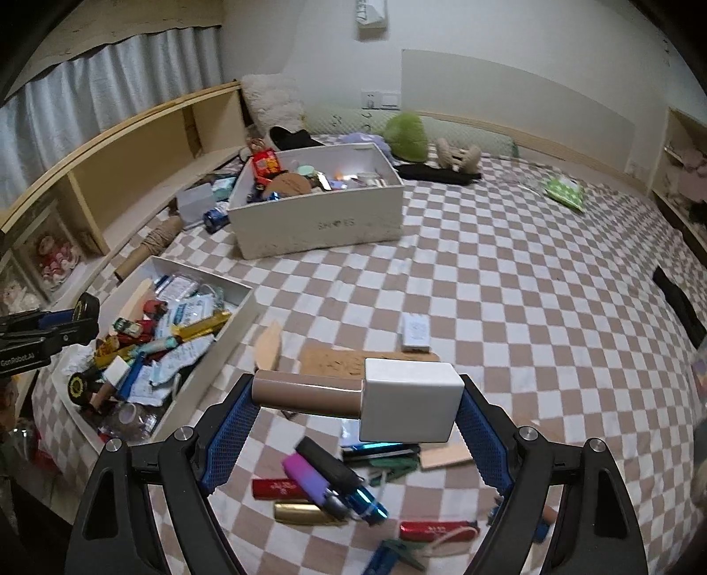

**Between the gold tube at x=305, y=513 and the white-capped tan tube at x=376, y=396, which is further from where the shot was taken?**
gold tube

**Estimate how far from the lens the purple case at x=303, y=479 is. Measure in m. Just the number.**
0.218

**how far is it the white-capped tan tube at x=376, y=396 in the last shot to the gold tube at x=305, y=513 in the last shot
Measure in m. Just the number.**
0.207

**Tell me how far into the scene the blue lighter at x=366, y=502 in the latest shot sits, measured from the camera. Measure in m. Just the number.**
0.208

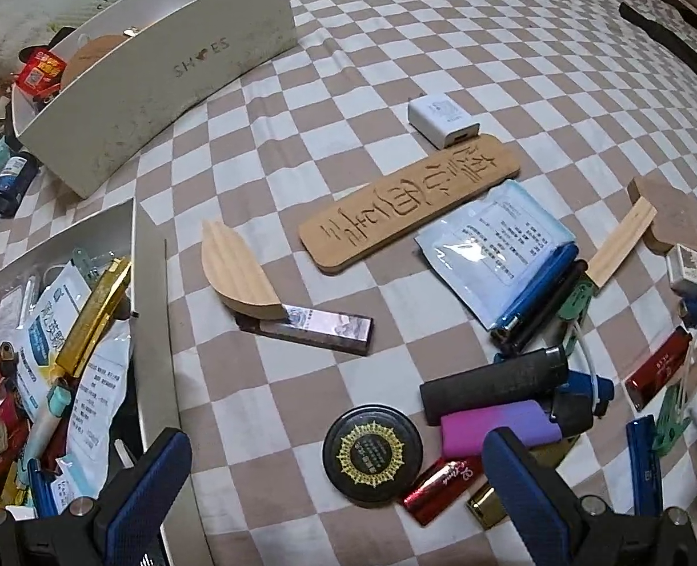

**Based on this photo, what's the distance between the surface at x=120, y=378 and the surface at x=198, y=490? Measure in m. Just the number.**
0.079

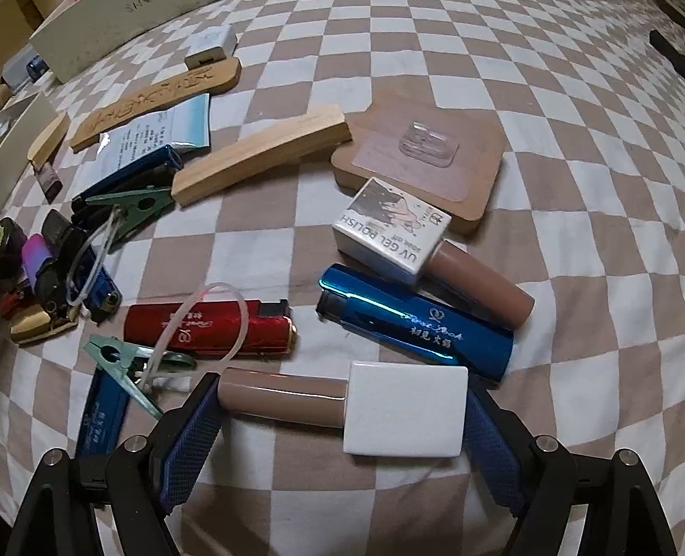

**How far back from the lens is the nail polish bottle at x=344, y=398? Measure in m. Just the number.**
0.097

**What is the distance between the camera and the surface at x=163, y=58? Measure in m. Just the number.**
0.237

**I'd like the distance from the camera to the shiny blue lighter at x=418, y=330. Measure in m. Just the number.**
0.115

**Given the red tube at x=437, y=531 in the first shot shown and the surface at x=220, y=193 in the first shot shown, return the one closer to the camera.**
red tube at x=437, y=531 in the first shot shown

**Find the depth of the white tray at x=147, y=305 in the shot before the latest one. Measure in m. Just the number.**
0.180

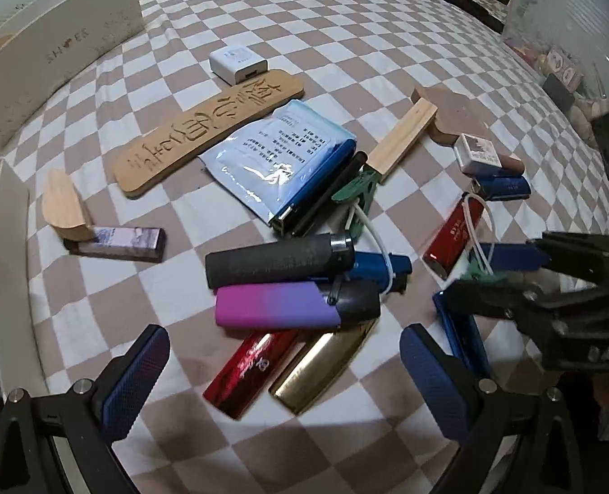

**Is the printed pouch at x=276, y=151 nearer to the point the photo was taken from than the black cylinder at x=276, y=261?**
no

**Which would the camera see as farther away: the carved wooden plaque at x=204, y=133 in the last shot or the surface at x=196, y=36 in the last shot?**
surface at x=196, y=36 in the last shot

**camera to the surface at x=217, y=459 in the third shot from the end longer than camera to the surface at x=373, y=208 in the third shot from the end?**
no

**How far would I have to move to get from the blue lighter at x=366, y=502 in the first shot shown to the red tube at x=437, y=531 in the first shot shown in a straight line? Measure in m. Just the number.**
0.076

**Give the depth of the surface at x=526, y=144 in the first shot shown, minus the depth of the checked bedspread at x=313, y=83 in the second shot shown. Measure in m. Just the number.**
0.580

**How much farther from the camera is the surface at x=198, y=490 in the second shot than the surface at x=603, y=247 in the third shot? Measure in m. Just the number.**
0.029

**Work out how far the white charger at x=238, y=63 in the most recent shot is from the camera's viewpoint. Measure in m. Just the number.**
0.193

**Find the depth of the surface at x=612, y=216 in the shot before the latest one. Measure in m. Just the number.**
0.135

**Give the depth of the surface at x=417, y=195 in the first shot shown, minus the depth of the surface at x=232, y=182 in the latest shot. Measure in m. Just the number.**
0.447

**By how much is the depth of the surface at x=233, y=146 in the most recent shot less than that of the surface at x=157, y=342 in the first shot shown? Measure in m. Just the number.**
0.120

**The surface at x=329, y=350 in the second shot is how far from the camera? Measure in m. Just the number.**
0.192

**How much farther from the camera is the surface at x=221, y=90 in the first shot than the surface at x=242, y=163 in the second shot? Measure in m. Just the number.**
0.379

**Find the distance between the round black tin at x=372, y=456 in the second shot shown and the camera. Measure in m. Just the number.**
0.149

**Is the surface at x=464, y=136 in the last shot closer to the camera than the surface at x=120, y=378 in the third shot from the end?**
no

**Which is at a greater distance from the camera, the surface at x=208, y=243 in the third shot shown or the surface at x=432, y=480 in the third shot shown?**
surface at x=208, y=243 in the third shot shown

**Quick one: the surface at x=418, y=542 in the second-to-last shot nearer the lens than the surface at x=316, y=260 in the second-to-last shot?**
yes

